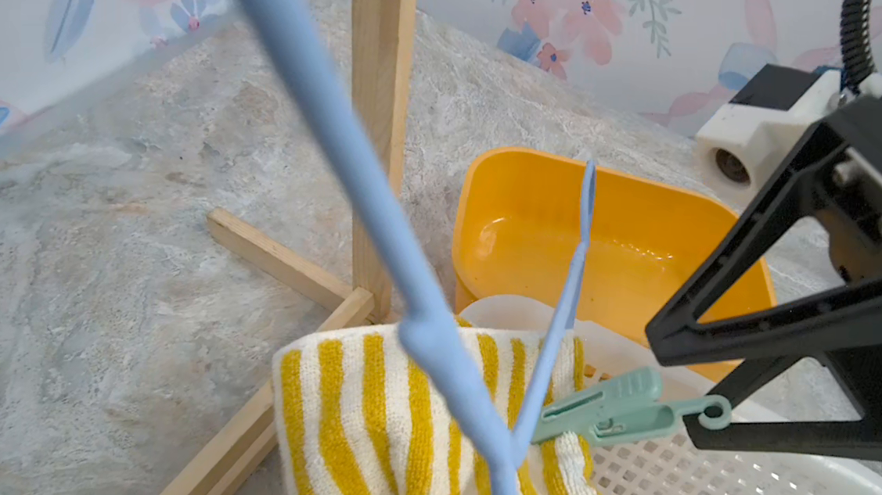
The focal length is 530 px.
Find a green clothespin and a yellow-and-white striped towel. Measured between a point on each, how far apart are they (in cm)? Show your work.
Green clothespin: pixel (613, 411), depth ≈ 19.5 cm
Yellow-and-white striped towel: pixel (389, 480), depth ≈ 19.9 cm
Gap across the image ≈ 8.7 cm
Depth gap = 19.9 - 19.5 = 0.4 cm
Distance = √(gap across the image² + depth gap²) = √(8.7² + 0.4²) = 8.7 cm
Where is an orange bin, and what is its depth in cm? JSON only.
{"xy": [660, 226], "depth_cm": 47.5}
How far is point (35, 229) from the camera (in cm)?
36.6
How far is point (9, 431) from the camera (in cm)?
29.3
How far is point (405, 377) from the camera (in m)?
0.205
